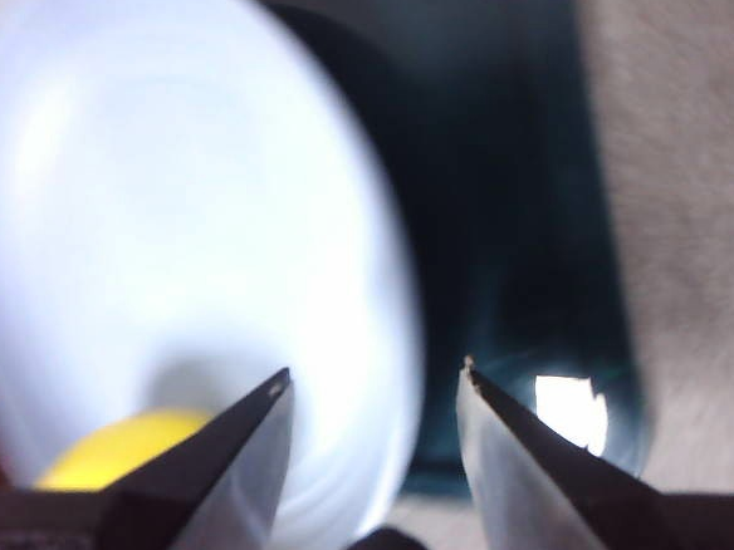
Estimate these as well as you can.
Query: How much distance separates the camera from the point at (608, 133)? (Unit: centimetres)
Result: The camera is 12.3 centimetres from the point at (608, 133).
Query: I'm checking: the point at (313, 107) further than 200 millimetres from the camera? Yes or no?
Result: No.
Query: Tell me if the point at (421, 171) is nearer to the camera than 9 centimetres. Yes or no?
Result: No.
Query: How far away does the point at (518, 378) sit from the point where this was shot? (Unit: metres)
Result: Close to 0.143 metres.
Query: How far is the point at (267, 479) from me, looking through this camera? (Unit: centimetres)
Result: About 10.8 centimetres from the camera.
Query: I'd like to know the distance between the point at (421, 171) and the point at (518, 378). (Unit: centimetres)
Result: Around 5.8 centimetres.
